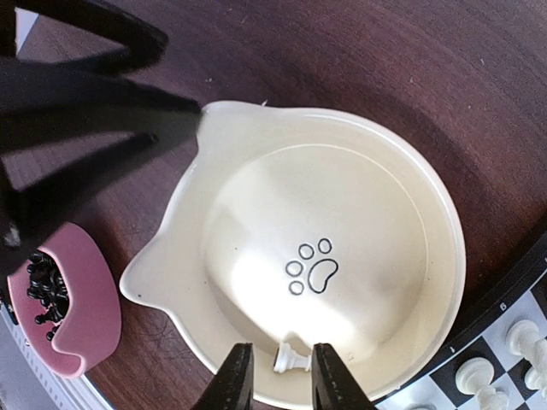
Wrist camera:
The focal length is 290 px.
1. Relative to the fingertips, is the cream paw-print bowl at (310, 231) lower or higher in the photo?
higher
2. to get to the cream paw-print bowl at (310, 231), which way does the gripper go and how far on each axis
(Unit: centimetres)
right by 1.3, up by 2.2, forward by 5.3
